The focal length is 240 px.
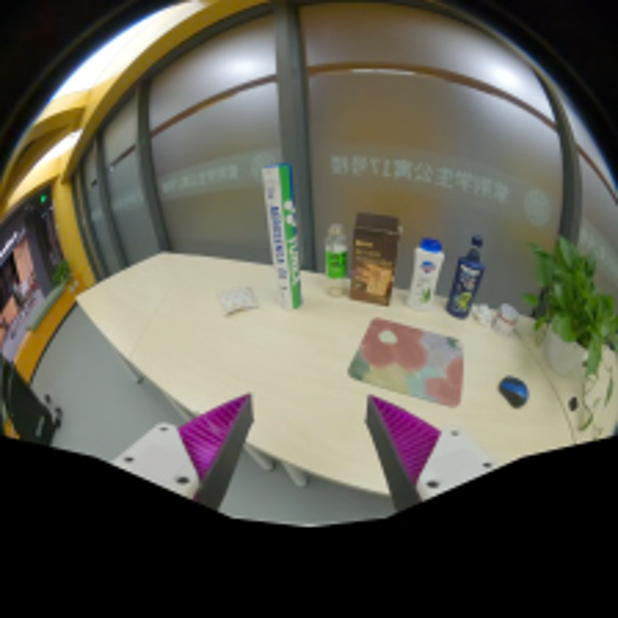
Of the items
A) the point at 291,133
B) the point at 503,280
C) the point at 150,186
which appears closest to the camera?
the point at 291,133

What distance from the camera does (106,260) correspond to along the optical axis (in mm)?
2037

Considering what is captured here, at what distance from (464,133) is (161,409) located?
1.969 meters

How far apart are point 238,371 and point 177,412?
107.0 centimetres

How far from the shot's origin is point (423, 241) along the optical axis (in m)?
0.549

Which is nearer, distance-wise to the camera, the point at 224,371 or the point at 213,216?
the point at 224,371

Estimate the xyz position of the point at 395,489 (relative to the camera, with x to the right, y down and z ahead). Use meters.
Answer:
(0.038, 0.080, 0.078)

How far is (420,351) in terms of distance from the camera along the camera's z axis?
0.521 m

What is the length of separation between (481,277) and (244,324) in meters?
0.660

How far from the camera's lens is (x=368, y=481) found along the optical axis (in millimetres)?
305

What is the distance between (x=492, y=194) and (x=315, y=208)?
62.1cm

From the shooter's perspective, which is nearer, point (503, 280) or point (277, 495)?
point (503, 280)

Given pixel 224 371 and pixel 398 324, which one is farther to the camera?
pixel 398 324

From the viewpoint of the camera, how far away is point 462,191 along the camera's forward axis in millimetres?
564

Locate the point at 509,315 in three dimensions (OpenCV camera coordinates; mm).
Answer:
(552, 21, 493)

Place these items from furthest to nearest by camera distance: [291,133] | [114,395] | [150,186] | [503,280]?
1. [114,395]
2. [150,186]
3. [503,280]
4. [291,133]

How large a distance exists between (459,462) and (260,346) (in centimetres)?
53.9

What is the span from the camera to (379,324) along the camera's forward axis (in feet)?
2.006

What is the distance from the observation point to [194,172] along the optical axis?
908mm

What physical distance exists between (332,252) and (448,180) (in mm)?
437

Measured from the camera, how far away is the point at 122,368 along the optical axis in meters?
1.470

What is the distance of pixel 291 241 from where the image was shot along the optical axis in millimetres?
567

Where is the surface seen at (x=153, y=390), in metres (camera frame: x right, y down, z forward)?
(-1.076, 0.566, 1.332)
